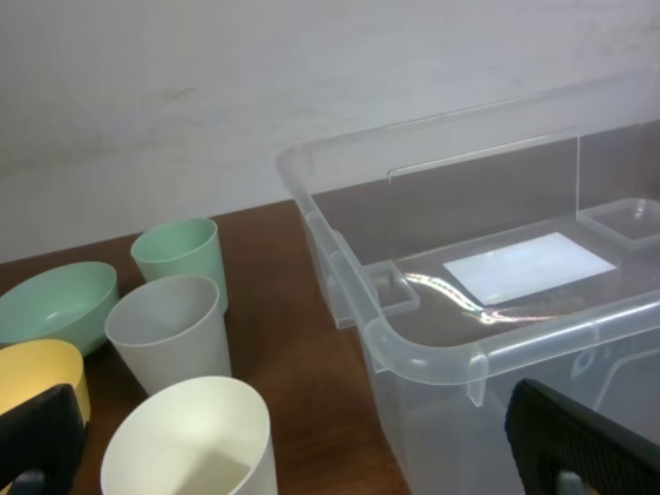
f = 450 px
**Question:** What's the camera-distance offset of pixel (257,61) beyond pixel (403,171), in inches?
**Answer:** 5.3

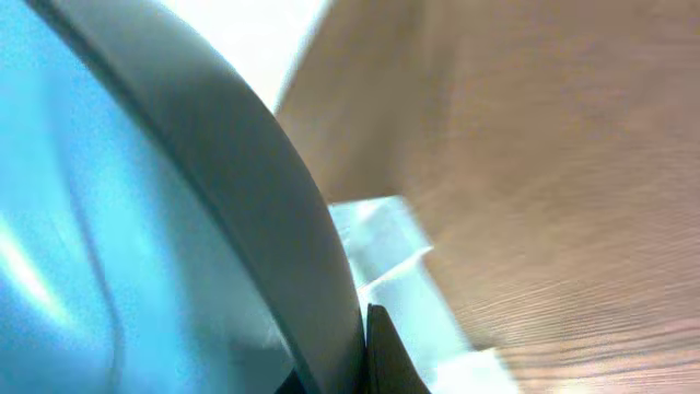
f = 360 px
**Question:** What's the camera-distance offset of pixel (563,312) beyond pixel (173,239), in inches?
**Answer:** 6.1

